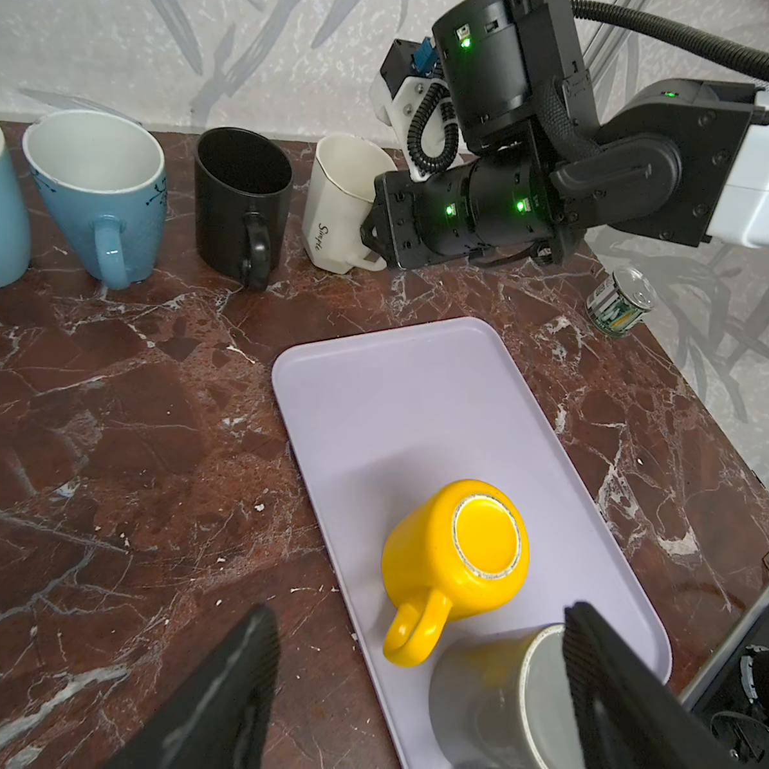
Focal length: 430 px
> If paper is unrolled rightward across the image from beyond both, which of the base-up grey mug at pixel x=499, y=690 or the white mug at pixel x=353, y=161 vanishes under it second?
the base-up grey mug
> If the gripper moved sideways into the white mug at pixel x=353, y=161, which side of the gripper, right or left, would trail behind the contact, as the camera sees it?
right
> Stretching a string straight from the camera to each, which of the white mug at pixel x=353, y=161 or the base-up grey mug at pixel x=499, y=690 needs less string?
the base-up grey mug
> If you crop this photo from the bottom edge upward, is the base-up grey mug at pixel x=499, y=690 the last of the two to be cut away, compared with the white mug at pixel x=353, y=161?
no
